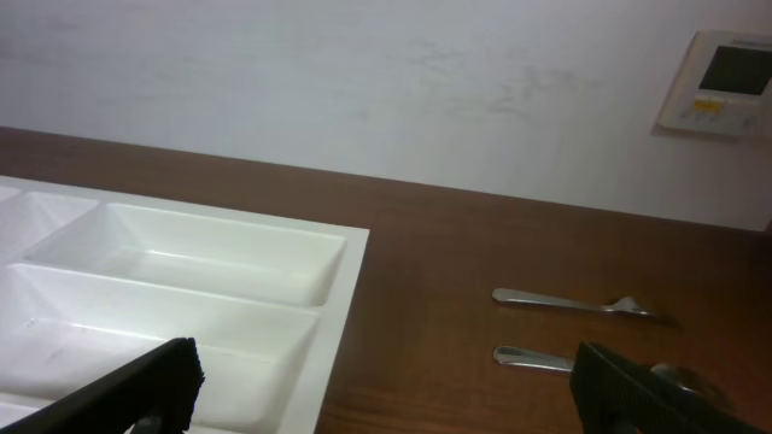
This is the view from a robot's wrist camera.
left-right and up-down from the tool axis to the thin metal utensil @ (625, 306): right 24.7 cm / down 17.9 cm
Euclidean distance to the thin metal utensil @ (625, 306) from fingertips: 39.6 cm
